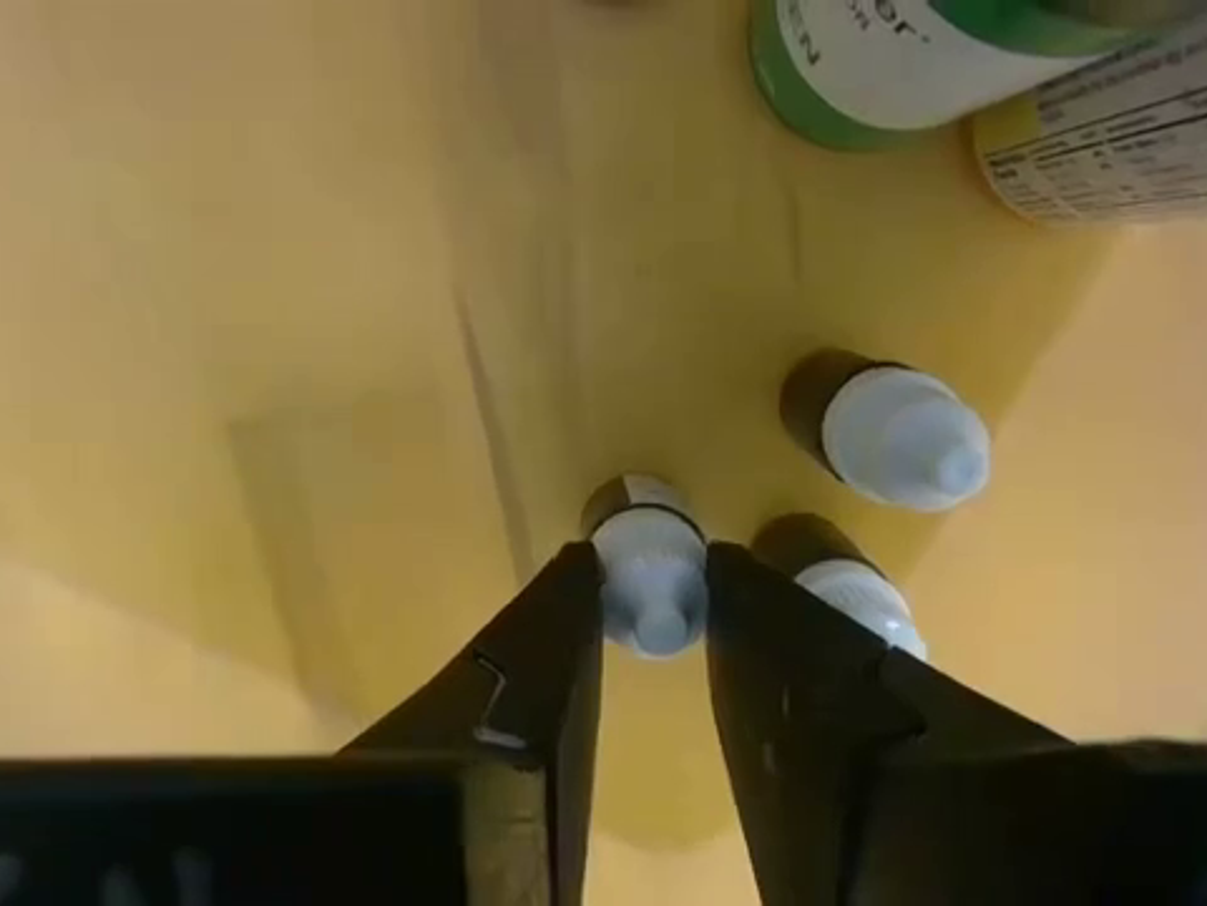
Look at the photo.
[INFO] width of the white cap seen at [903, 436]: 2 centimetres.
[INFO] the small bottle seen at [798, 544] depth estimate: 13 centimetres.
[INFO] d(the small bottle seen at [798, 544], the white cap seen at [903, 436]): 4 centimetres.
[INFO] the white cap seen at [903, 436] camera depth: 10 centimetres.
